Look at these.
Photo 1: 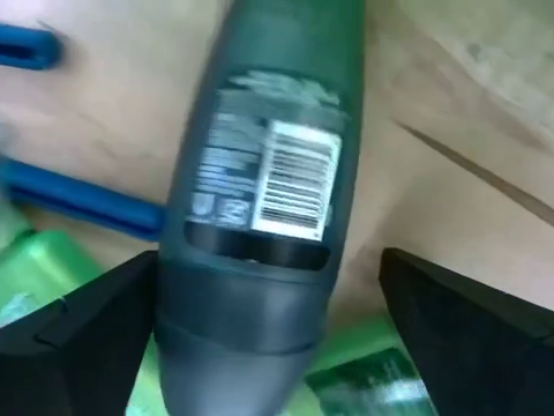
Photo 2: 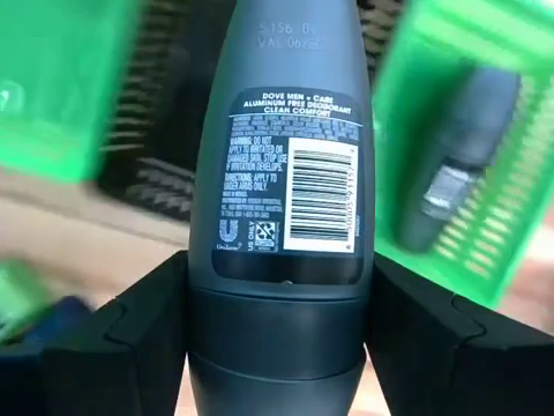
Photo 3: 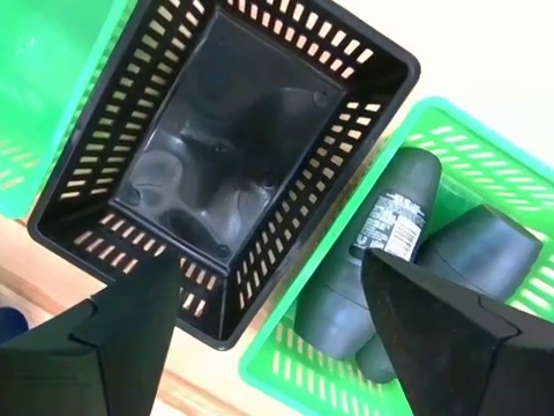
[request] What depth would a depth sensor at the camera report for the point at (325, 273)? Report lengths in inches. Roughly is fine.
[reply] 7
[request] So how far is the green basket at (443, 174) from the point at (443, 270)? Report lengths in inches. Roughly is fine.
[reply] 2
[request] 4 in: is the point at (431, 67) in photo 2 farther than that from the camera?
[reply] yes
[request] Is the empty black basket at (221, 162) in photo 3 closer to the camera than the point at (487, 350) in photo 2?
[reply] no
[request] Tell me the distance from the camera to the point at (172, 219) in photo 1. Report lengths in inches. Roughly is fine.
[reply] 3
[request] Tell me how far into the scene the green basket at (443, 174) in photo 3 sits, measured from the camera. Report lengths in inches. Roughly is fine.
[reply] 8
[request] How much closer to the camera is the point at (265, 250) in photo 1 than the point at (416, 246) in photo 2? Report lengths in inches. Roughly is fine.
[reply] 6
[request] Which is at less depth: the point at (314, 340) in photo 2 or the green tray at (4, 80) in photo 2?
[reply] point at (314, 340) in photo 2
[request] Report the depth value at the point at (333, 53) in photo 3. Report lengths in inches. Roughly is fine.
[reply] 7
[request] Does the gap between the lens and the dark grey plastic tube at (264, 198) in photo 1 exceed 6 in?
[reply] no
